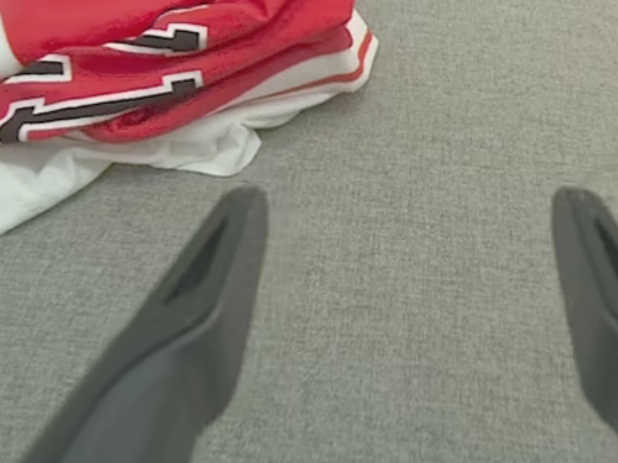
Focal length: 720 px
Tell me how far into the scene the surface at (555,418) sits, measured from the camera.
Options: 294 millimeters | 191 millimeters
191 millimeters
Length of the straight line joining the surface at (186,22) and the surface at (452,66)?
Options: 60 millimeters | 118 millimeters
118 millimeters
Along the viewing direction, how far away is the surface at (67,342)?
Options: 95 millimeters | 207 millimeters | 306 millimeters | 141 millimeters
207 millimeters
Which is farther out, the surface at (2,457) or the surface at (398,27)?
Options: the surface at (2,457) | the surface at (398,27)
the surface at (398,27)
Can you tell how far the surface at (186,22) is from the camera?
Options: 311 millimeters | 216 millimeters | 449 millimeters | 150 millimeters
216 millimeters
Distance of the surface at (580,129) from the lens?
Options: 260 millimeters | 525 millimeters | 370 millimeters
260 millimeters
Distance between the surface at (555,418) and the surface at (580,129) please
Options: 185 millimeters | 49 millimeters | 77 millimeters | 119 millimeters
119 millimeters
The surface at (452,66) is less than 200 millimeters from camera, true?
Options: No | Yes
No
